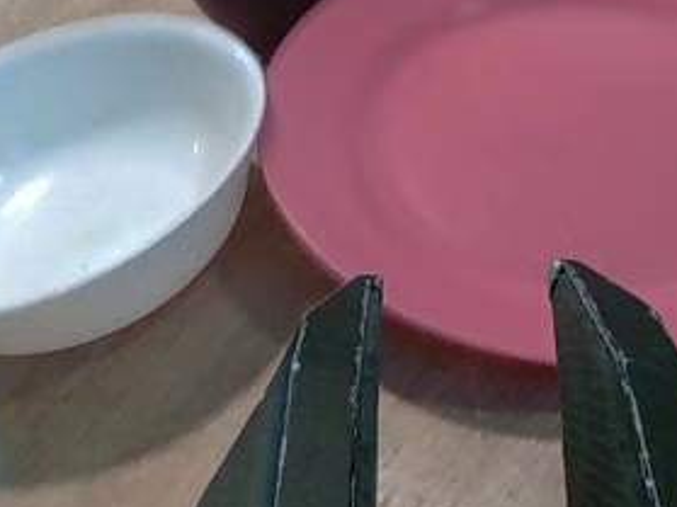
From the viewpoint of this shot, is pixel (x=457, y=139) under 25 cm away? No.
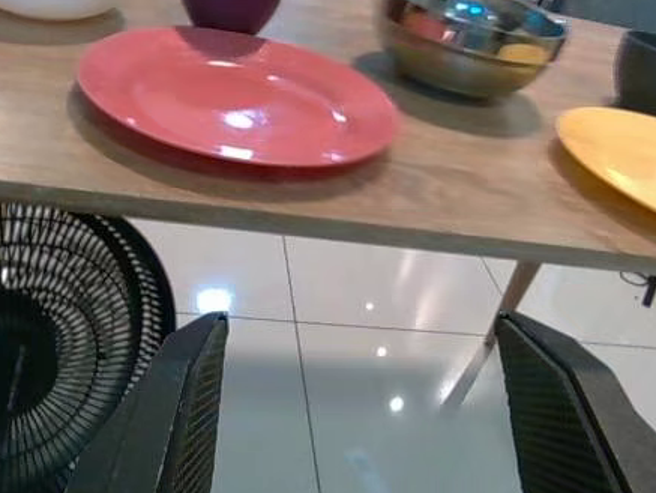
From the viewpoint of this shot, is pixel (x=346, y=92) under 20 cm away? No.
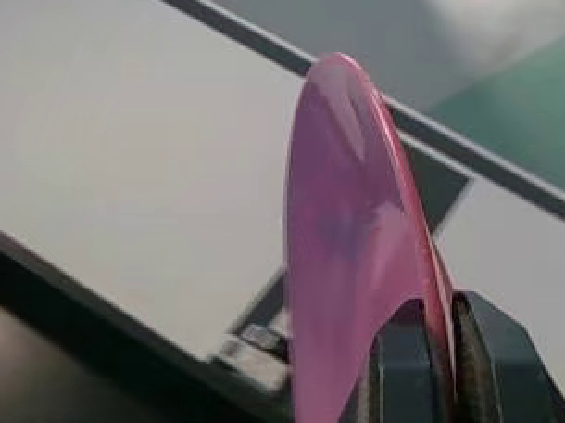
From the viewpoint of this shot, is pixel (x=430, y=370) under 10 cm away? Yes.
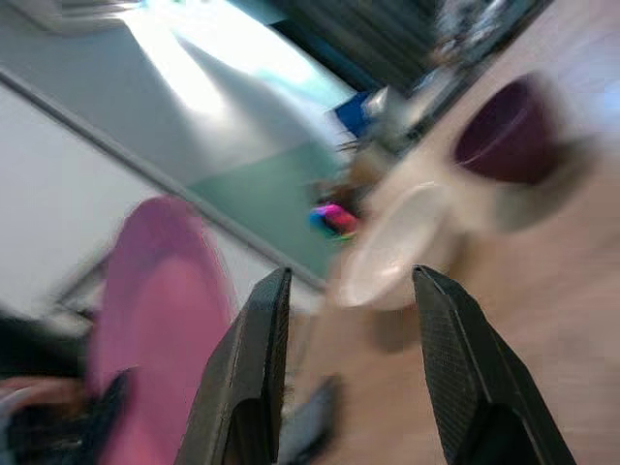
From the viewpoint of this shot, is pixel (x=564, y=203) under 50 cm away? Yes.
